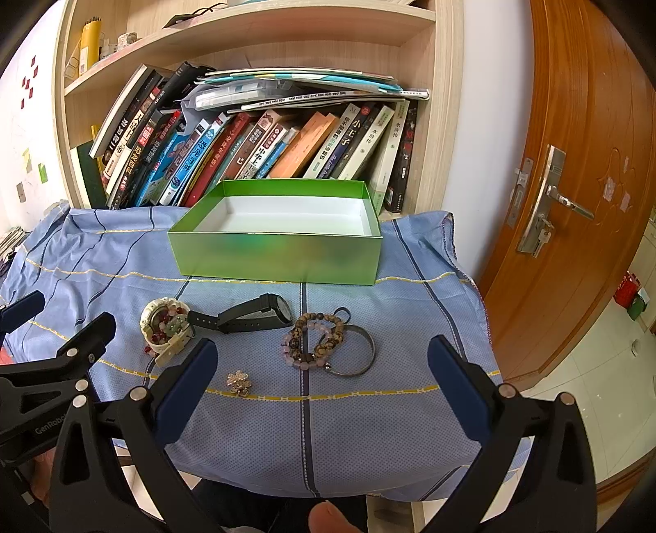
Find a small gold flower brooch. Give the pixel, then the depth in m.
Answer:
[239, 381], 0.202 m

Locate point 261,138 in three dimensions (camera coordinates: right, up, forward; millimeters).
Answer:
(-110, 226, 395)

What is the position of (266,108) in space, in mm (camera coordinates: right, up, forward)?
(-92, 255, 339)

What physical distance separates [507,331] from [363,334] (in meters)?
0.492

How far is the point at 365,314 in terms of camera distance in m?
0.285

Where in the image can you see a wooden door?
(574, 164)

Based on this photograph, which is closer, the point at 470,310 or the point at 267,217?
the point at 470,310

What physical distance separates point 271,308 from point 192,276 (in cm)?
16.0

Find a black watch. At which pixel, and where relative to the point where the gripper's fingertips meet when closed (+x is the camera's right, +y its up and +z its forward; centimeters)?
[250, 318], offset (-8.2, -2.0, 13.7)

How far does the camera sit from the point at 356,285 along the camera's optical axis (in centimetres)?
32.4

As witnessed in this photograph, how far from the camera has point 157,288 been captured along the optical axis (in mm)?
304

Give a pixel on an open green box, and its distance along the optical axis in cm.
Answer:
(275, 254), 29.9 cm

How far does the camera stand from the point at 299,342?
0.829ft

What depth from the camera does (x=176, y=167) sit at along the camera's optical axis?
43.0 centimetres

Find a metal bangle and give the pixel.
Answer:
[361,349]

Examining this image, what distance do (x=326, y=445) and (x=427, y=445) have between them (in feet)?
0.282

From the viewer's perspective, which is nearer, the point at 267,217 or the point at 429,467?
the point at 429,467

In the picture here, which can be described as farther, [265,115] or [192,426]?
[265,115]

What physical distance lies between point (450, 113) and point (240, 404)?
44.8 cm

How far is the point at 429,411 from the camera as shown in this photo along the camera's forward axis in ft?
0.607

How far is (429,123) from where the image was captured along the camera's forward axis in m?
0.326

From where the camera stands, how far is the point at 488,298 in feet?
1.383
